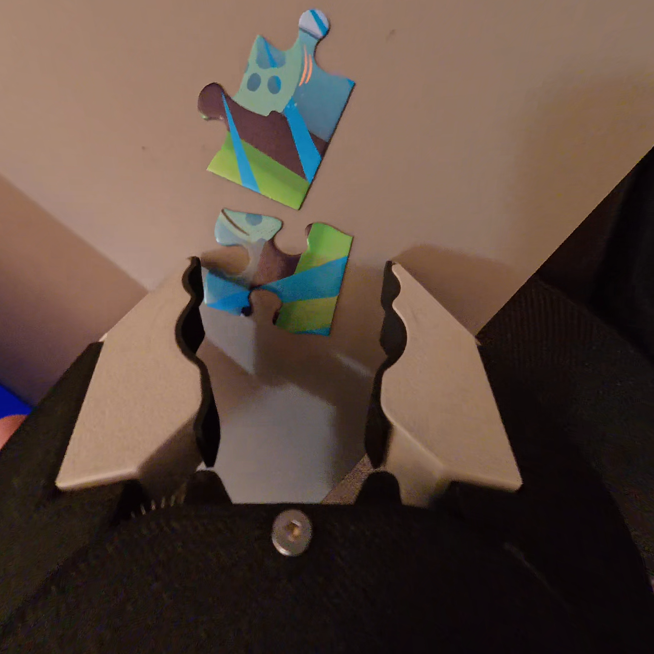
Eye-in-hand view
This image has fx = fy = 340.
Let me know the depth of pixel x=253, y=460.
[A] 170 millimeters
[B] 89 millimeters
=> [A] 170 millimeters
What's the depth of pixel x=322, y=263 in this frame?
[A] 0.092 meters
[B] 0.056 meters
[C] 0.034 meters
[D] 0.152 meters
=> [D] 0.152 meters
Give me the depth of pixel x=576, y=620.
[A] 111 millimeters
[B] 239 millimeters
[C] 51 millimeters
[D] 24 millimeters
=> [C] 51 millimeters
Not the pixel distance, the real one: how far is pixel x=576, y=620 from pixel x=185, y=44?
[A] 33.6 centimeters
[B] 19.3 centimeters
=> [B] 19.3 centimeters
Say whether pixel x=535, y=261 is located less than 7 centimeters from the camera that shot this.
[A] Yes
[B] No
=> [B] No
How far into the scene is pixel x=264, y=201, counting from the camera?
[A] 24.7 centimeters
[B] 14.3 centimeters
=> [B] 14.3 centimeters
